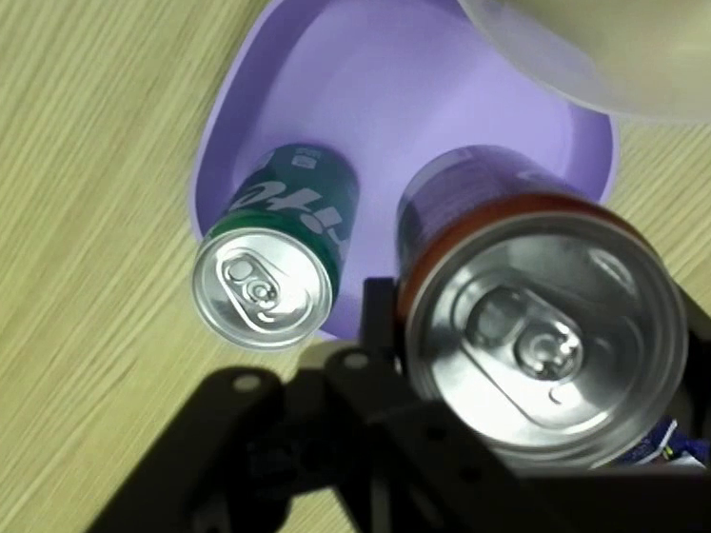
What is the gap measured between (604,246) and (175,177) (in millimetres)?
271

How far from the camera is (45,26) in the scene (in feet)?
1.079

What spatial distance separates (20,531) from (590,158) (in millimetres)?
437

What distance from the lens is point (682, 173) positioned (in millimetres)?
348

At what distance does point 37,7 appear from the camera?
325 mm

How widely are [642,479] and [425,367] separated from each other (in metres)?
0.055

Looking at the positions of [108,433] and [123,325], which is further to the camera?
[108,433]

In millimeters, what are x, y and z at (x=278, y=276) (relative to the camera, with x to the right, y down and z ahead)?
(-29, 4, 261)

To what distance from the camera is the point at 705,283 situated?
1.234ft

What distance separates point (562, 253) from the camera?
135mm

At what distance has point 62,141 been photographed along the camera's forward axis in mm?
355

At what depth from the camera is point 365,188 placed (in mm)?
356

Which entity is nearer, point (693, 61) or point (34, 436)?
point (693, 61)

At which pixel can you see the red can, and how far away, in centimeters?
(540, 314), 13.7 centimeters

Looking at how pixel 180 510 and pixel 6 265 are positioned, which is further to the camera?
pixel 6 265

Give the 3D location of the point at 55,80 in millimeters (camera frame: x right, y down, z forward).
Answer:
(-145, -90, 341)

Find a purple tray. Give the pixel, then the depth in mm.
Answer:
(383, 77), 330 mm

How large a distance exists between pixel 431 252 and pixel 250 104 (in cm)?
21.6

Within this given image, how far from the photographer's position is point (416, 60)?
32.6cm
